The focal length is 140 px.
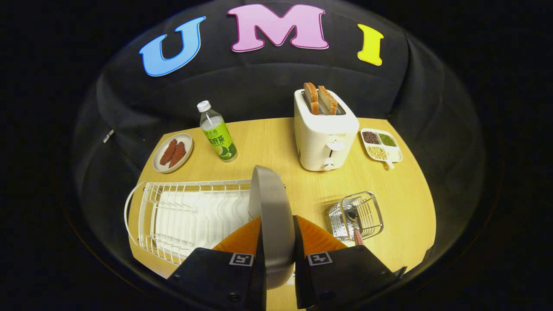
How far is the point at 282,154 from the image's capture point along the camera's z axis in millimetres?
410

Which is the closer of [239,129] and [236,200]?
[236,200]

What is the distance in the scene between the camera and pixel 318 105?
0.884 feet

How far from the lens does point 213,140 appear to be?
1.053ft

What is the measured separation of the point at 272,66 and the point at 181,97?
390 mm

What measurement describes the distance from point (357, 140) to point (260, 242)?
1.540ft

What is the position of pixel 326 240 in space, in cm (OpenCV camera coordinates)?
(3.5, 6.7, 8.5)

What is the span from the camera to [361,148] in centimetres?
40.6

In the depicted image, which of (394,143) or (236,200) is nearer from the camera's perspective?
(236,200)

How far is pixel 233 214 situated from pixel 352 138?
0.323m

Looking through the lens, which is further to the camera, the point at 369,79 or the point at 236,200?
the point at 369,79

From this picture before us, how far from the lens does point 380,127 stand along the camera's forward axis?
47.6 centimetres

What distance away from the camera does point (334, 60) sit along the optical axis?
0.378m

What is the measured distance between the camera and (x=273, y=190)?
12.1cm

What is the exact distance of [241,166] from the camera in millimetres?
391

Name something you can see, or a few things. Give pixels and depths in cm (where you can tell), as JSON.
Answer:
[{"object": "table", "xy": [402, 203]}, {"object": "white toaster", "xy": [323, 138], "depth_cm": 25.8}, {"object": "grey plate", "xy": [269, 203], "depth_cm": 10.9}, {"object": "white wire dish rack", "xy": [181, 215]}, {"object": "green-labelled bottle", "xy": [217, 135], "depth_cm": 31.5}, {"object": "small wire basket", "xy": [360, 214]}]

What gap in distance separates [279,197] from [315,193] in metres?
0.234

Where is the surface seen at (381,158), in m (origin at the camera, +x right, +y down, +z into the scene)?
(0.318, -0.011, 0.358)
